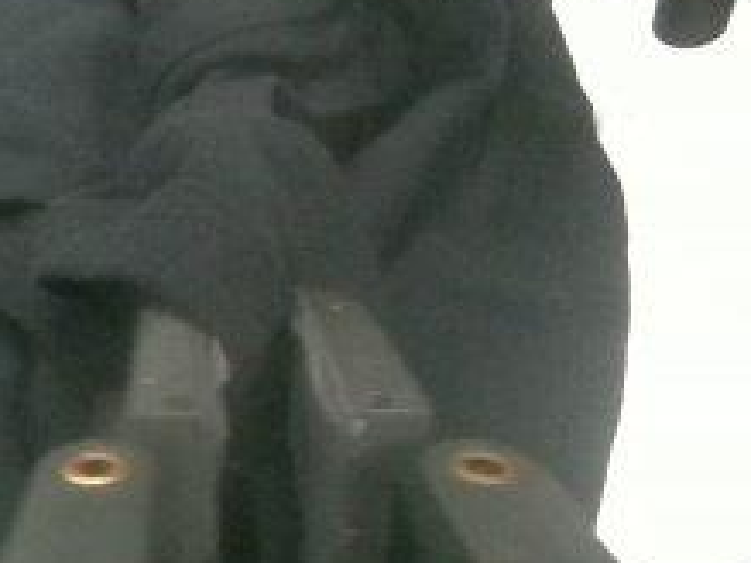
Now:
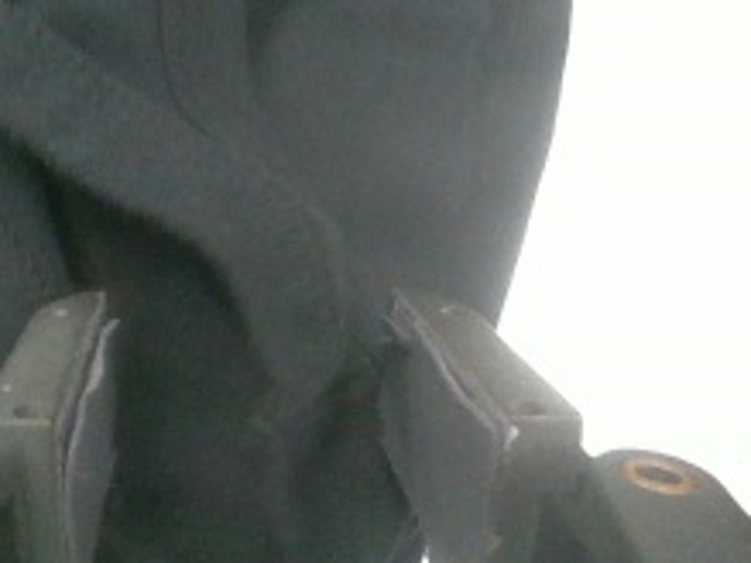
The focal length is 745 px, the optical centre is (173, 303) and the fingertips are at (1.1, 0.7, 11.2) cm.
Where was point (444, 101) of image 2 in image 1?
[539, 365]
